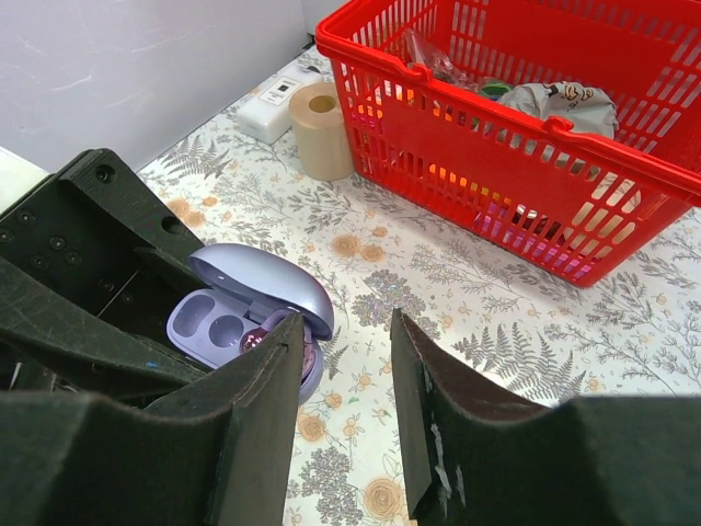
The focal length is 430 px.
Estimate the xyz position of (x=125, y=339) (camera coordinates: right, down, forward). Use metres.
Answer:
(-0.085, 0.027, 0.161)

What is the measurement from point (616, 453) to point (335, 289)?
555mm

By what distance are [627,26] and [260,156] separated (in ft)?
1.83

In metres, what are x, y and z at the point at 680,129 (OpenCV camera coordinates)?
(0.449, -0.188, 0.579)

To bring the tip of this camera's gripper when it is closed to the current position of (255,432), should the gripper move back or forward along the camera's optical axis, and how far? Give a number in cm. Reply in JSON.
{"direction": "back", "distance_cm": 7.2}

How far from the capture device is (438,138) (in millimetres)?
506

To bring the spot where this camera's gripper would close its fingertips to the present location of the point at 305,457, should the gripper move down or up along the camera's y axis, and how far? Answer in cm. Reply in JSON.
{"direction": "down", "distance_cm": 19.1}

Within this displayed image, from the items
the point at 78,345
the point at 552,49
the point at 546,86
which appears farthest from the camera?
the point at 552,49

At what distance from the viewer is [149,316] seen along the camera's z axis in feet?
0.72

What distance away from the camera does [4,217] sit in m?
0.17

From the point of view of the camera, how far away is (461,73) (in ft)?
2.38

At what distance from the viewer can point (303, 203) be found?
0.67 meters

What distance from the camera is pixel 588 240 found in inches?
18.97

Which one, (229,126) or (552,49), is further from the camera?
(229,126)

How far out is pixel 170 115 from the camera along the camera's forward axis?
2.551 feet

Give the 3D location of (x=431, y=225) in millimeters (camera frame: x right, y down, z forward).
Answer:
(118, -63, 635)

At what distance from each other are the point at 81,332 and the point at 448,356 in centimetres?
13.3

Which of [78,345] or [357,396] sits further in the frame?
[357,396]

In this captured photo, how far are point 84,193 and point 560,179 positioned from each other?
0.42 m

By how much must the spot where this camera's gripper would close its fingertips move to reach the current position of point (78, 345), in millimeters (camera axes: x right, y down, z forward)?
(-97, 9, 5)

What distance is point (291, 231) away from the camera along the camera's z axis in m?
0.64

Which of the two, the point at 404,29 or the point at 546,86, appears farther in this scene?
the point at 404,29

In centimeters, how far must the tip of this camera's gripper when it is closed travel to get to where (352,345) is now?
40.0

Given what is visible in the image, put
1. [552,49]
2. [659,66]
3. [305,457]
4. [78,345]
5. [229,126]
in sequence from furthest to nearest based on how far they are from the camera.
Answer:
[229,126] → [552,49] → [659,66] → [305,457] → [78,345]

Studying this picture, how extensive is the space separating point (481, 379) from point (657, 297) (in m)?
0.60

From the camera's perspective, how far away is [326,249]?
0.62 metres

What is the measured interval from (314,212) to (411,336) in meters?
0.56
